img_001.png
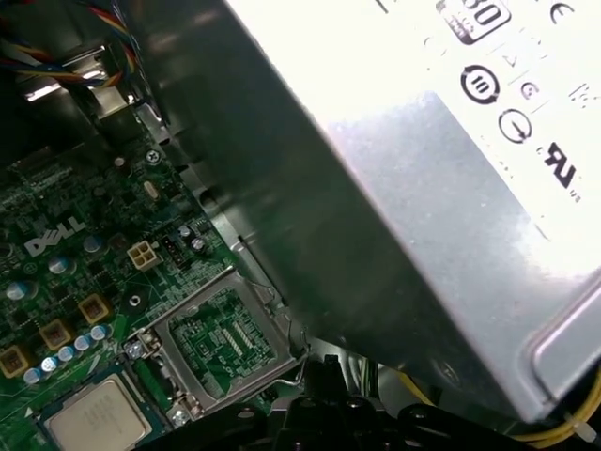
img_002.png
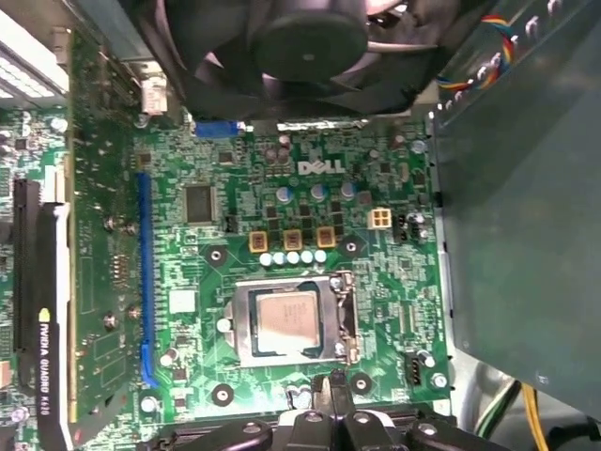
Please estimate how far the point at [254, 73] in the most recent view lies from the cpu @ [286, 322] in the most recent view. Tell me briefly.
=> 12.4 cm or so.
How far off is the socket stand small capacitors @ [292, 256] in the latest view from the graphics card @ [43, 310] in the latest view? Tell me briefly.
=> Just about 11.2 cm.
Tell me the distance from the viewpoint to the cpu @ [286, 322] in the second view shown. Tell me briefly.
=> 19.9 cm.
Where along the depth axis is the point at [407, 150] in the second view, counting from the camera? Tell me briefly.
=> Around 21.6 cm.
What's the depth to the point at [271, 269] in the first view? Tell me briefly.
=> It's about 16.8 cm away.
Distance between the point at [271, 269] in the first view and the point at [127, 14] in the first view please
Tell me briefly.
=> Estimated: 10.8 cm.
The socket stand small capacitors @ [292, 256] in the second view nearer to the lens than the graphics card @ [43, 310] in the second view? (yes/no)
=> No
